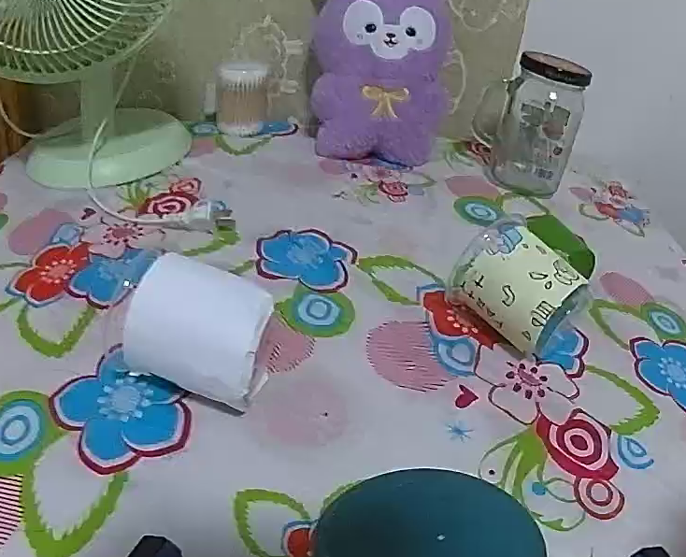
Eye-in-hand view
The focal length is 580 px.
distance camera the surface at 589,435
30.7 centimetres.
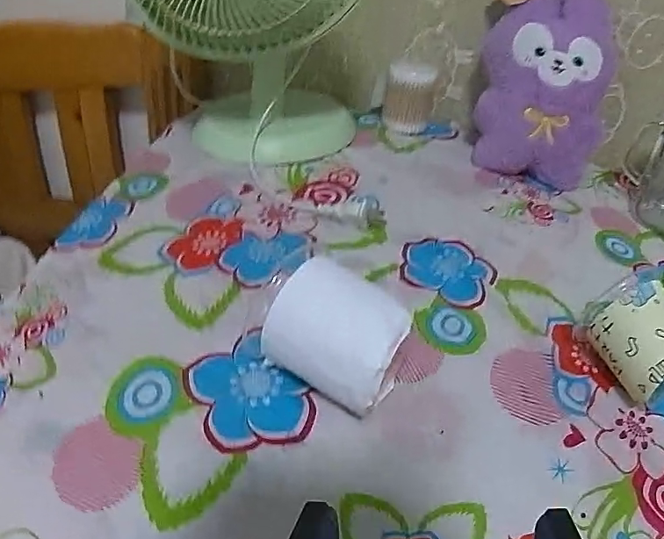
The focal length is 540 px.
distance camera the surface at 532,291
39.5 centimetres.
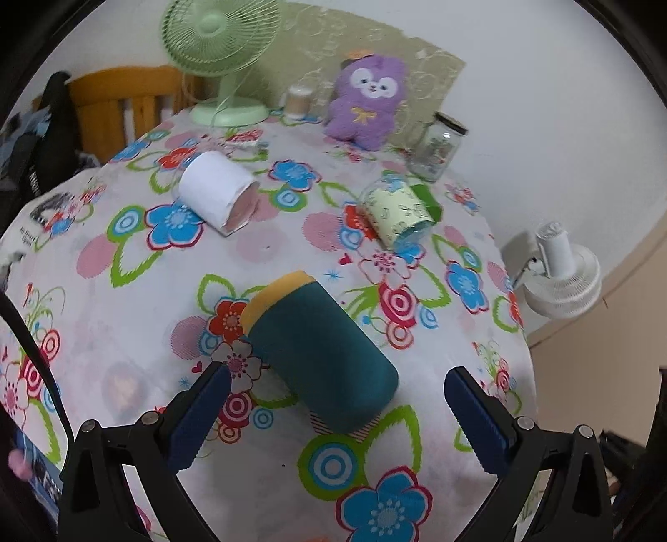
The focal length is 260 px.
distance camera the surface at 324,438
17.0 centimetres.
